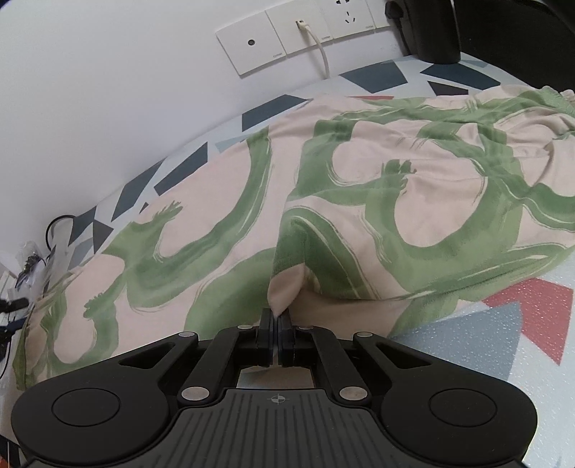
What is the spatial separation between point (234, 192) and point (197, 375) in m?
0.243

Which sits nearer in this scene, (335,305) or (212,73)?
(335,305)

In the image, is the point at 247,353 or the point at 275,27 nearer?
the point at 247,353

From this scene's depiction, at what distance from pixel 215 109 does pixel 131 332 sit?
1.210 ft

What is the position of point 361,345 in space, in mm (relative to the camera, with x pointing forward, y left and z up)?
(79, -28, -30)

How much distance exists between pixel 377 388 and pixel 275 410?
0.104 feet

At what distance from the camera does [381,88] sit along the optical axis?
1.004 ft

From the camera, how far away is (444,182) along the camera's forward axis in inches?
7.12

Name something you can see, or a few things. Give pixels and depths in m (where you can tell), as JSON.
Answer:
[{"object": "black chair", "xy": [467, 25]}, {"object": "patterned mat", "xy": [474, 345], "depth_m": 0.116}]

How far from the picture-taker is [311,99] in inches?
13.60

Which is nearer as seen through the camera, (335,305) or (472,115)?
(335,305)

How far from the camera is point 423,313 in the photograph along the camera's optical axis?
141 mm

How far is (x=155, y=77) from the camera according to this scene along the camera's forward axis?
342mm

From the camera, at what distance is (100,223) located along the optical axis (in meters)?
0.423

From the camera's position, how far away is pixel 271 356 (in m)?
0.094

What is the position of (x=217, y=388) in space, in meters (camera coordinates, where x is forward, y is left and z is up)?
(0.059, 0.014, -0.034)

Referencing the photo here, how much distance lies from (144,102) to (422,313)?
0.481 m

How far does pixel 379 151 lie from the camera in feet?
0.770
